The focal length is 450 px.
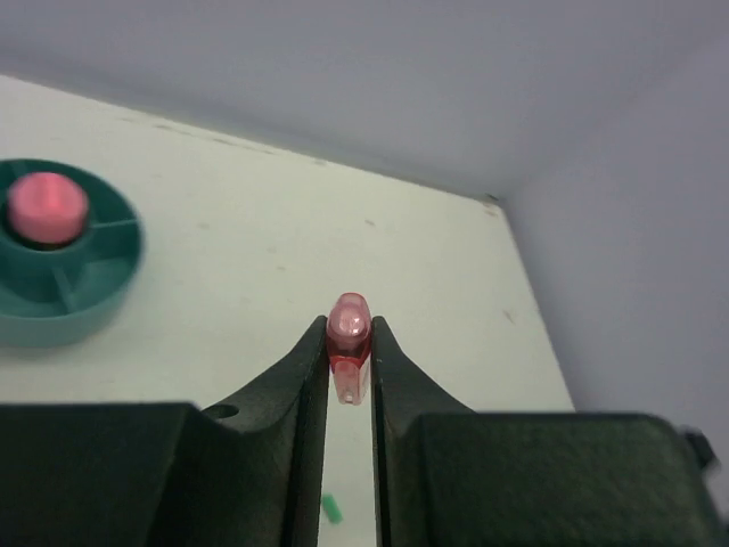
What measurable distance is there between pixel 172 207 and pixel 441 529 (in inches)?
22.17

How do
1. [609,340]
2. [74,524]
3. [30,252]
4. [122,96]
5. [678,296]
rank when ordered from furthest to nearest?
1. [609,340]
2. [678,296]
3. [122,96]
4. [30,252]
5. [74,524]

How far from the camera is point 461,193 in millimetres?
864

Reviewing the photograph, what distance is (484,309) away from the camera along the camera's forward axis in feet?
2.489

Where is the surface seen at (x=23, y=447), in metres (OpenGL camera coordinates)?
(-0.028, -0.014, -0.035)

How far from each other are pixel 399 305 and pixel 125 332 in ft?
1.176

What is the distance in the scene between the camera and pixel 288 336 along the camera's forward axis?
537 mm

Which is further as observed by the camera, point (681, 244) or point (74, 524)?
point (681, 244)

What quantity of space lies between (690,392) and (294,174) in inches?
27.62

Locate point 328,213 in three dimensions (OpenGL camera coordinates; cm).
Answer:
(-6.4, 9.4, -66.3)

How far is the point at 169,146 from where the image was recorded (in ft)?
1.855

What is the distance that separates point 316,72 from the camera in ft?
1.904

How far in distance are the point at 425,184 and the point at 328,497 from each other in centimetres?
55.4

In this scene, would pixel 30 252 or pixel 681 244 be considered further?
pixel 681 244

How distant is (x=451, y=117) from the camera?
0.685 meters

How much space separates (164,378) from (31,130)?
1.023 feet

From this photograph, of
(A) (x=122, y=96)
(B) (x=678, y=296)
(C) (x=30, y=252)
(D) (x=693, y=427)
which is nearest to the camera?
(C) (x=30, y=252)

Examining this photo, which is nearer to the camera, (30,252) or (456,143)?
(30,252)

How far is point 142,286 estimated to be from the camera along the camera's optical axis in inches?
18.50

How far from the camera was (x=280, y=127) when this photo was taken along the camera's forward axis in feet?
2.160

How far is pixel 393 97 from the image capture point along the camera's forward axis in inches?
24.96

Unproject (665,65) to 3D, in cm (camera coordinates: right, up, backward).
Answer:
(43.1, 30.9, -64.3)

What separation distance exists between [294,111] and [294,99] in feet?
0.069
